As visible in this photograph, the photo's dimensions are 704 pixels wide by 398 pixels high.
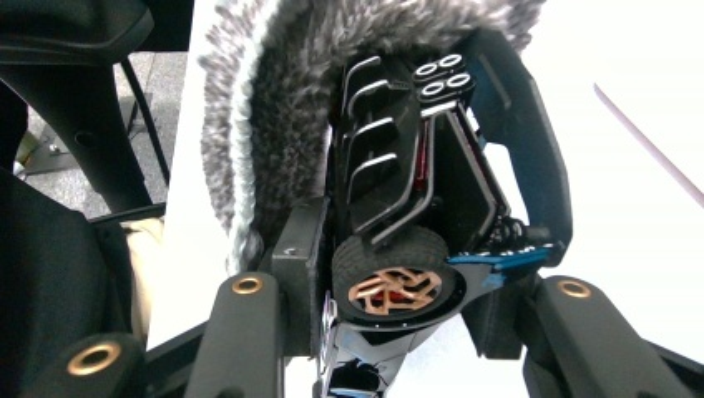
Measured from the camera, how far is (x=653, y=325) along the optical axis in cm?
17.1

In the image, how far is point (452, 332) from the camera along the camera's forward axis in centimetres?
17.5

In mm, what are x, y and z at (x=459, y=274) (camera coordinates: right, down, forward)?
(22, 15, 74)

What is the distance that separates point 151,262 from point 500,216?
0.321 meters

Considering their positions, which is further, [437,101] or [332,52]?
[332,52]

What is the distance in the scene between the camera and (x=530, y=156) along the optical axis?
0.071 m

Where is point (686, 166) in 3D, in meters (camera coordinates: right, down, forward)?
(0.210, -0.021, 0.224)

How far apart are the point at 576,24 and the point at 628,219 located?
0.210 metres

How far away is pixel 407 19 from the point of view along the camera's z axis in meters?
0.076

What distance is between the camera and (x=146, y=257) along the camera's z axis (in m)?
0.316

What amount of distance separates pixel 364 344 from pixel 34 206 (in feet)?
1.034

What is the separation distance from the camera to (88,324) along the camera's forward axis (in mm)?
240

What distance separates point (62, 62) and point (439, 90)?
0.358 meters

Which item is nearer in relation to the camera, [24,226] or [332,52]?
[332,52]

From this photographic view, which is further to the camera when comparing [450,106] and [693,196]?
[693,196]

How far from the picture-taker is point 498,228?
2.78 inches

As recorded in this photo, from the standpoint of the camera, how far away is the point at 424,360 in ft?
0.552

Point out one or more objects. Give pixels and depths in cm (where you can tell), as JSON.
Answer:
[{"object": "toy car", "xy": [415, 166], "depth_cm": 7.3}, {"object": "cloth", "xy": [264, 106]}]
